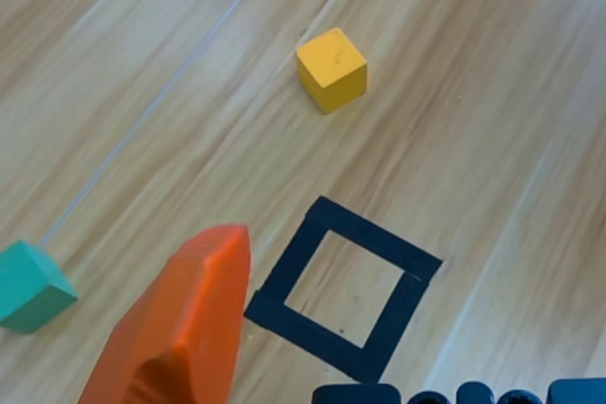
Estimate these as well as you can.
Of the yellow cube at (331, 69) and the green cube at (19, 287), how many sit further right in the photo than the green cube at (19, 287): one or none?
[a] one
[b] none
=> [a] one
To hold on to the green cube at (19, 287) for as long as possible while panning, which way should the camera go, left or right?
[a] left
[b] right
=> [a] left
